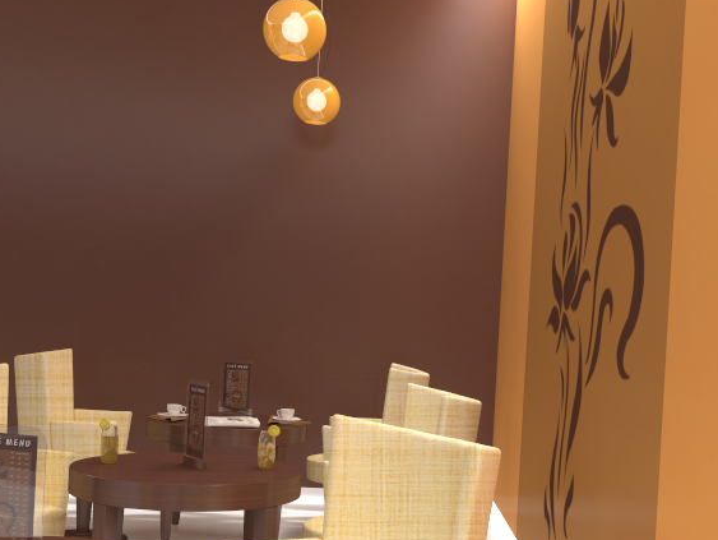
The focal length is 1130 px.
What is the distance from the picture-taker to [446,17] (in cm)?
787

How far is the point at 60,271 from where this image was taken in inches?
300

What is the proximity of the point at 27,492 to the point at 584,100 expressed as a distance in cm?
309

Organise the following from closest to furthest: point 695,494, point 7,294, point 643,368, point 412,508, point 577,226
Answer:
point 695,494
point 412,508
point 643,368
point 577,226
point 7,294

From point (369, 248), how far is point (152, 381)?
1712mm

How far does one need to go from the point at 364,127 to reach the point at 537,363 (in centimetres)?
268

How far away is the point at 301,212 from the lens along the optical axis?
7801 mm

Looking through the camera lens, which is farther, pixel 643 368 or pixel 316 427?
pixel 316 427

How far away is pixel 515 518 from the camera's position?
6258 millimetres

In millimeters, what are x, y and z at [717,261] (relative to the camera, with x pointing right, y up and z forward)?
(878, 23, 2725)

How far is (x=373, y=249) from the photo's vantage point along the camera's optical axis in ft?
25.6

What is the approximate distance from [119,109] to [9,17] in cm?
88

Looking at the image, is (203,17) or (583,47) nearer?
(583,47)

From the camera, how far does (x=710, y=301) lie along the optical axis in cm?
275

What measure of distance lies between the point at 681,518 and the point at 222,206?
5.30m

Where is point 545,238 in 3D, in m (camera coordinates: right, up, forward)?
(0.96, 0.16, 5.77)

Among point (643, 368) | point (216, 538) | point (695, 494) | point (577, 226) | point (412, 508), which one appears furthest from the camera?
point (216, 538)

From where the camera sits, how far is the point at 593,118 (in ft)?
15.0

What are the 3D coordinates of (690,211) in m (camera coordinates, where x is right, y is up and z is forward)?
(0.89, 0.16, 3.00)

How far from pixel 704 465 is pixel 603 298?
146 centimetres

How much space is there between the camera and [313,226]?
25.6 ft

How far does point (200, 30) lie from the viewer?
7798 mm
